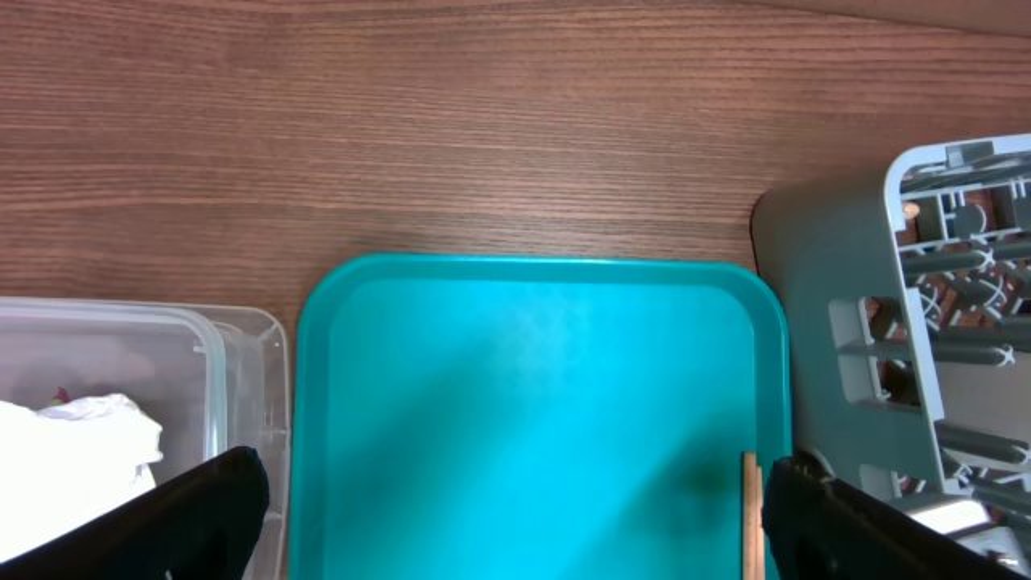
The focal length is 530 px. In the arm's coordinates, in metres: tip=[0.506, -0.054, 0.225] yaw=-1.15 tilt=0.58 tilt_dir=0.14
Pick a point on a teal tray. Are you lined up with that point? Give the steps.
Teal tray: at (542, 395)
Spot straight below the gripper: (449, 382)
Offset right in the image ~ 0.057 m
Offset up in the image ~ -0.008 m
Image right, in the arm's axes = (cos(yaw), sin(yaw)) = (cos(-1.15), sin(-1.15)) = (0.408, -0.913)
Image up, in the arm's axes = (-sin(yaw), cos(yaw)) = (0.913, 0.408)
Move = offset right * image right + offset up * image up = 0.057 * (0.408, -0.913) + (-0.008) * (0.913, 0.408) = (0.016, -0.055) m
Target = tip + move = (0.506, -0.054) + (0.016, -0.055) = (0.522, -0.109) m
Length of the move = sqrt(0.016**2 + (-0.055)**2) = 0.057 m
Lined up (within 0.02 m)? 0.057 >= 0.02, so no
